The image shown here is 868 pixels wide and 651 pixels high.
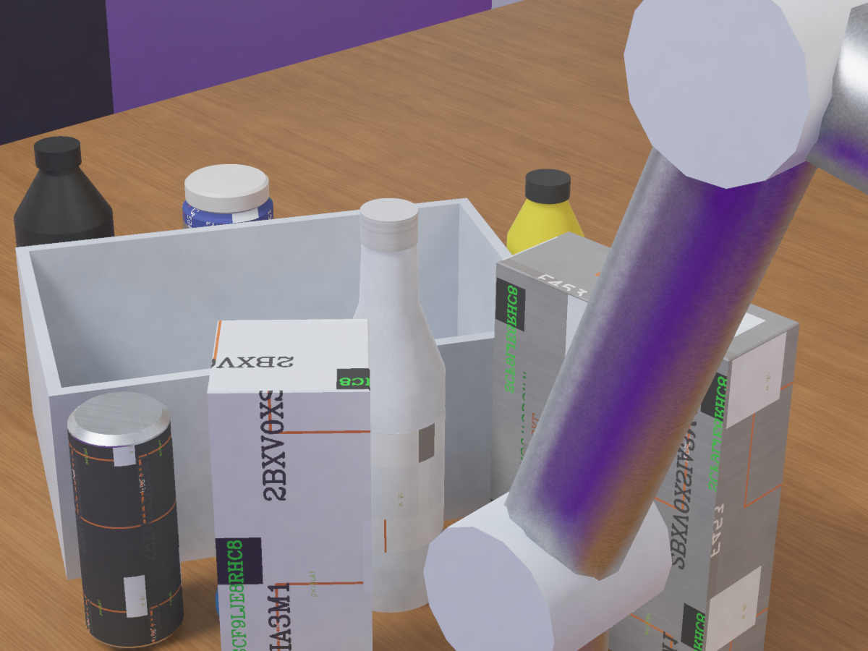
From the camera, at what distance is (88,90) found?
8.455ft

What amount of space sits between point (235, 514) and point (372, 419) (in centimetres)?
13.3

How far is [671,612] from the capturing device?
3.098 ft

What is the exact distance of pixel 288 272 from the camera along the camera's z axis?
47.84 inches

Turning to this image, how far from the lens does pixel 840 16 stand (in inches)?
22.38

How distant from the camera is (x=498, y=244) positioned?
1.171 meters

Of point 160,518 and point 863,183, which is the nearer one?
point 863,183

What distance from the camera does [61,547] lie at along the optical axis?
105.9cm

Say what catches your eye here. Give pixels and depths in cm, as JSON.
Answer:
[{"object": "can", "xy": [126, 518], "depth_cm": 94.5}]

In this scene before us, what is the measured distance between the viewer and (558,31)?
6.385ft

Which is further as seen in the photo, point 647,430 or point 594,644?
point 594,644

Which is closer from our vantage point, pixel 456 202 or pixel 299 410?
pixel 299 410

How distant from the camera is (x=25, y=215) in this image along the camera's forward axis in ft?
3.942

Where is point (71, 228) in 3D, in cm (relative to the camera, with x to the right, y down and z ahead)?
(-23.6, -6.4, 119.5)

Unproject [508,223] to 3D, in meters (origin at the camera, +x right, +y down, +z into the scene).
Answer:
(0.061, -0.083, 1.496)

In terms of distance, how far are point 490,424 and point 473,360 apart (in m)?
0.046

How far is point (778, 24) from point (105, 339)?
725 mm

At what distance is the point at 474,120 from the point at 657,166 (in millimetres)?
1091
